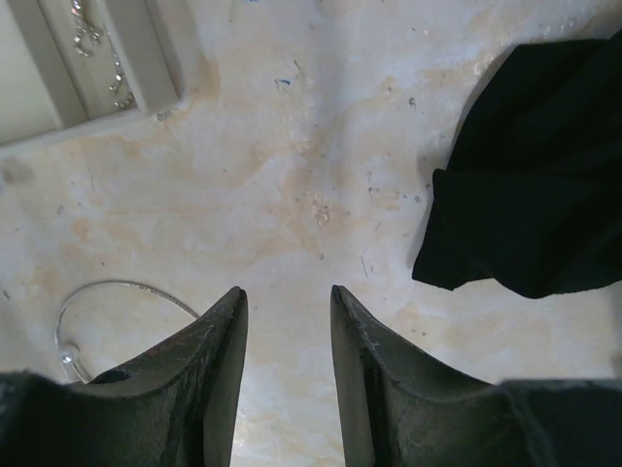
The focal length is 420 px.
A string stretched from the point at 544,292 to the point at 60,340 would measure 27.7 cm.
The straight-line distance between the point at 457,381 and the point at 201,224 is 16.7 cm.
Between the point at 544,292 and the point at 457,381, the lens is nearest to the point at 457,381.
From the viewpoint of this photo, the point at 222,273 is 22.5 cm away.
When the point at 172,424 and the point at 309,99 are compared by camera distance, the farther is the point at 309,99.
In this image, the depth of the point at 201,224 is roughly 21.4 cm.
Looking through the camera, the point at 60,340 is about 26.7 cm away.
